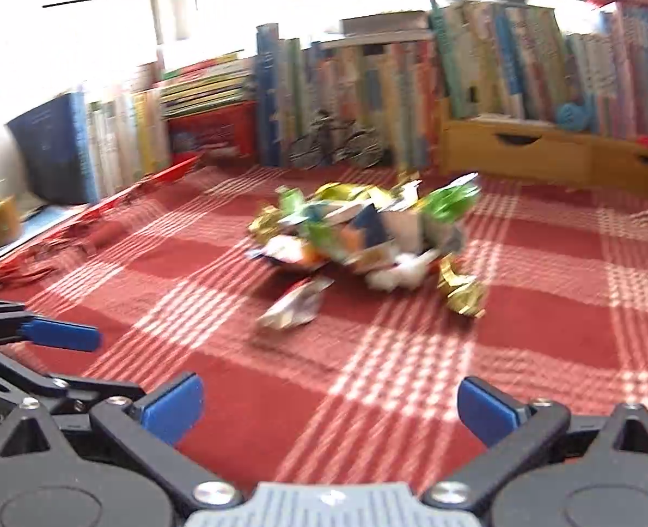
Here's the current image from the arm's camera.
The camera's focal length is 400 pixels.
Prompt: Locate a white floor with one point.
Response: not in this picture

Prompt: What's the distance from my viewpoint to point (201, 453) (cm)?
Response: 23 cm

